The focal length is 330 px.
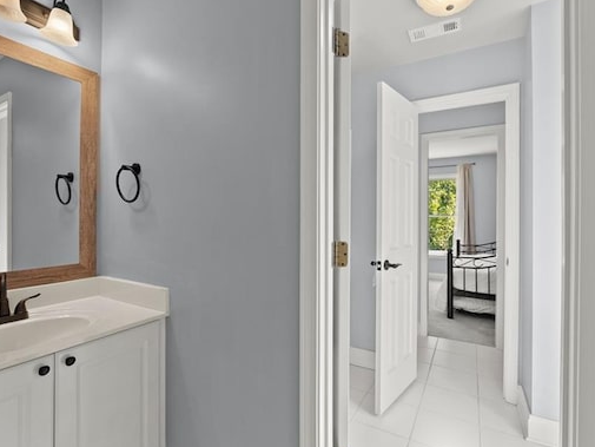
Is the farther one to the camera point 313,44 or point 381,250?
point 381,250

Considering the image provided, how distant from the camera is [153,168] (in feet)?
5.30

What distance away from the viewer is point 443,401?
7.41 ft

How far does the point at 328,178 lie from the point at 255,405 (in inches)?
36.8

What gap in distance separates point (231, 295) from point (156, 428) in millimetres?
773

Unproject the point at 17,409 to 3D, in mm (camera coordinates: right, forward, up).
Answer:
(-930, 1080, -617)

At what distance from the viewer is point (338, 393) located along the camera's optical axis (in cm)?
124

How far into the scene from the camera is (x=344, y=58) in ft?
4.12

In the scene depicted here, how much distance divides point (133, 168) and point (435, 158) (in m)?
6.43

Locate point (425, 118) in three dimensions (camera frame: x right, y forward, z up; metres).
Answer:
(1.29, 3.28, 1.05)

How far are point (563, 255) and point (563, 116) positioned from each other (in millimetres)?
334

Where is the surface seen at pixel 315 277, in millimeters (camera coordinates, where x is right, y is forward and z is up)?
(62, 1145, -190)

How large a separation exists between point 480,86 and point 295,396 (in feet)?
8.17

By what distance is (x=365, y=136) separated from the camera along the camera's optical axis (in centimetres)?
279

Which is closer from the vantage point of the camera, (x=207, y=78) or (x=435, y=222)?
(x=207, y=78)

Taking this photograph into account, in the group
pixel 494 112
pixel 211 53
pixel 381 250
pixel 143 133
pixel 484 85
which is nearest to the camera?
pixel 211 53

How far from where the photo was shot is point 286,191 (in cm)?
122

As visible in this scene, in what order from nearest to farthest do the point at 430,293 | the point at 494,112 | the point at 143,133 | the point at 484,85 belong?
the point at 143,133, the point at 484,85, the point at 494,112, the point at 430,293

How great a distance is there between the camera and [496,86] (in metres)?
2.37

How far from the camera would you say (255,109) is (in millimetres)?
1284

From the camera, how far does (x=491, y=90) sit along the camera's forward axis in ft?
7.81

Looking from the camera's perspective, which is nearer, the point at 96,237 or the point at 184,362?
the point at 184,362

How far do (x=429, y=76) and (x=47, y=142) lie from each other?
2.65 meters
